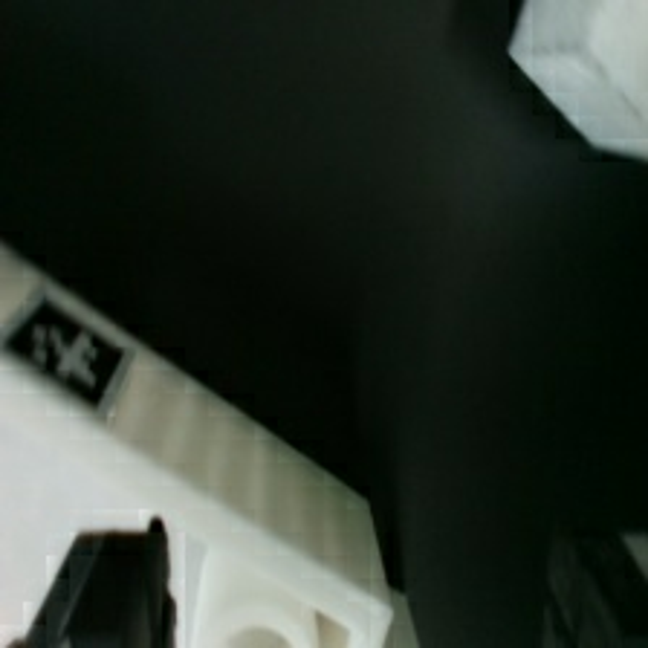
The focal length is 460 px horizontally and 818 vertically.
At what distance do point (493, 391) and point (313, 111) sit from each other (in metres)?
0.071

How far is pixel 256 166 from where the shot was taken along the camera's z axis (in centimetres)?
11.8

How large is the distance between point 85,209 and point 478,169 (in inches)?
4.06

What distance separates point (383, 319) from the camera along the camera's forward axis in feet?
0.424

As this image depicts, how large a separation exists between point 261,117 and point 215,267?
25 mm

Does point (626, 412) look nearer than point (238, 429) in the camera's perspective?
No

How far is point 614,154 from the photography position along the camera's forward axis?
0.131m

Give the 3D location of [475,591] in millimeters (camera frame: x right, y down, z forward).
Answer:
(48, 50, 149)

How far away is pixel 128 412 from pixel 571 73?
4.38 inches

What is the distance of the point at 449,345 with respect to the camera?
0.438 feet

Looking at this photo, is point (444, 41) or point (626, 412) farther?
point (626, 412)

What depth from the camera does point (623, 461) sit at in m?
0.149

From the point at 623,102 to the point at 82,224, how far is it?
12.9 cm

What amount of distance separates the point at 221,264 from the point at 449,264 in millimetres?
63

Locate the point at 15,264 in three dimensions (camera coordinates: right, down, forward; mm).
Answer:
(-77, -8, 113)

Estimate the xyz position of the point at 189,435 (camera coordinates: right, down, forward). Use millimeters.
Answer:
(-34, 16, 110)

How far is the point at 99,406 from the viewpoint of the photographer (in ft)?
0.327

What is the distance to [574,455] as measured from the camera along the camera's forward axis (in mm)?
146

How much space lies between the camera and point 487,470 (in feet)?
0.467

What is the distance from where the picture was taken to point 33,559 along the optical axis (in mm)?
126

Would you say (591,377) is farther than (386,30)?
Yes
